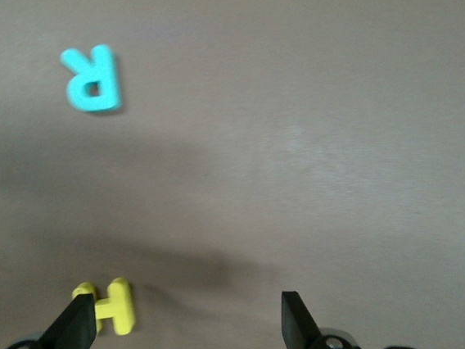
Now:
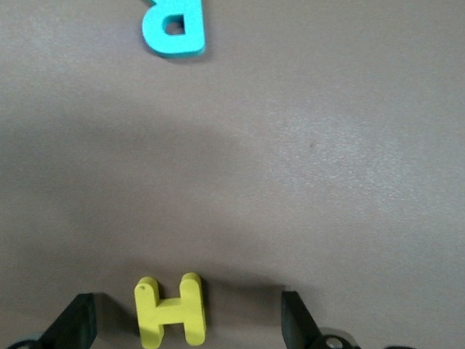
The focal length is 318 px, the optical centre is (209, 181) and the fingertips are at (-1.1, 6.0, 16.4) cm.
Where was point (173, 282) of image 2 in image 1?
[106, 285]
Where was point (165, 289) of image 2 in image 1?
[99, 291]
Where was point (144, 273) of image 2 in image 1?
[82, 279]
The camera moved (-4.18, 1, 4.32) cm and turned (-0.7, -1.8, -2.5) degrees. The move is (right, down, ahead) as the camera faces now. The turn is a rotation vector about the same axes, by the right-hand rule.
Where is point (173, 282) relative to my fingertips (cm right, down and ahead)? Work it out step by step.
Same point in image 1: (106, 285)
Lens distortion: small
Without the rotation = (106, 285) rotated by (0.7, 1.8, 2.5) degrees = (113, 275)
Parallax in x = 113 - 173 = -60 px
Pixels from centre = 113 - 209 = -96 px
Depth = (focal length * move right - pixels from centre * move ahead) / parallax = (318 * (-4.18) - (-96) * 4.32) / (-60) = (-1329.24 - (-414.72)) / (-60) = -914.52 / (-60) = 15.2 cm
Right of the camera = (x - centre x) * depth / focal length = (173 - 209) * 15.2 / 318 = -1.7 cm
Down from the camera = (y - centre y) * depth / focal length = (282 - 181) * 15.2 / 318 = 4.8 cm
From the fingertips = (right, down, depth) - fingertips = (-1.7, 4.8, 15.2) - (-1.1, 6.0, 16.4) = (-0.6, -1.2, -1.2) cm
If I closed now, would that point be between the fingertips? maybe
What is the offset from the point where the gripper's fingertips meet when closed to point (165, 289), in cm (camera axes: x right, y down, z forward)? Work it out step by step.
Same point in image 1: (99, 291)
Lens distortion: small
Without the rotation = (99, 291) rotated by (0.7, 1.8, 2.5) degrees = (106, 281)
Parallax in x = 106 - 165 = -59 px
Pixels from centre = 106 - 209 = -103 px
Depth = (focal length * move right - pixels from centre * move ahead) / parallax = (318 * (-4.18) - (-103) * 4.32) / (-59) = (-1329.24 - (-444.96)) / (-59) = -884.28 / (-59) = 15.0 cm
Right of the camera = (x - centre x) * depth / focal length = (165 - 209) * 15.0 / 318 = -2.1 cm
Down from the camera = (y - centre y) * depth / focal length = (289 - 181) * 15.0 / 318 = 5.1 cm
From the fingertips = (right, down, depth) - fingertips = (-2.1, 5.1, 15.0) - (-1.1, 6.0, 16.4) = (-1.0, -0.9, -1.4) cm
If I closed now, would that point be between the fingertips? maybe
